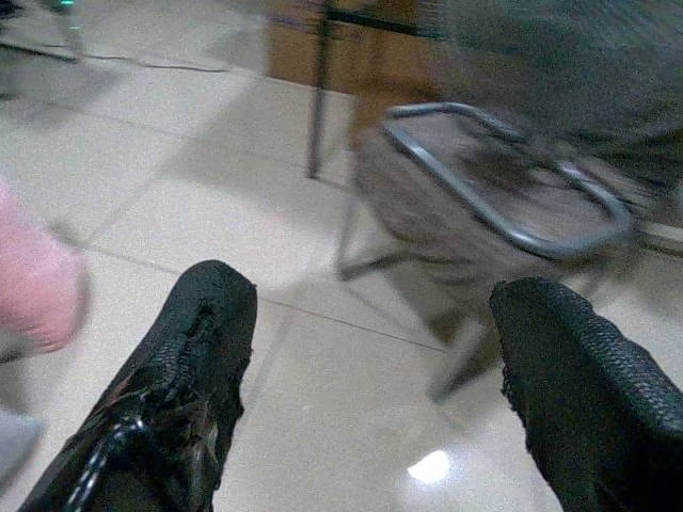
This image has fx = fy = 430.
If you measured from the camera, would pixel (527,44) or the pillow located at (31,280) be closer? pixel (527,44)
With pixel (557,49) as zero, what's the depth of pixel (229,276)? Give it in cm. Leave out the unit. -40.3
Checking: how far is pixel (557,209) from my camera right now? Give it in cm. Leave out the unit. 62.9
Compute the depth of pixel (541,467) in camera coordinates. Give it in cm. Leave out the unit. 8.1
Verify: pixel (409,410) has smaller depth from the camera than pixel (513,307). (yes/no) no
